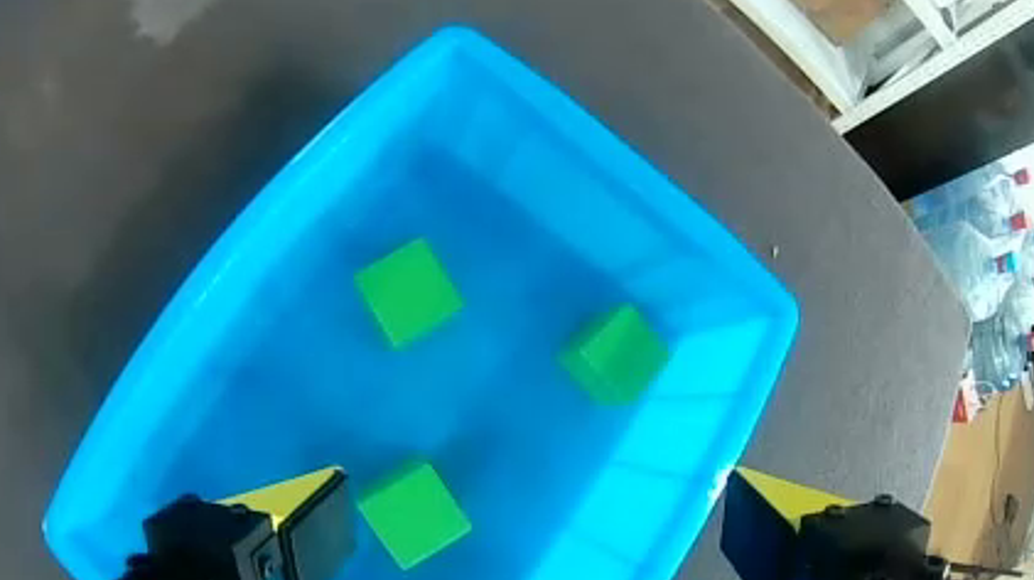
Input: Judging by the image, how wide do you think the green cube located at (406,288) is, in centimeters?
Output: Looks like 2.9 cm.
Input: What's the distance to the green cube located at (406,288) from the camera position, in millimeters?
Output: 173 mm or so.
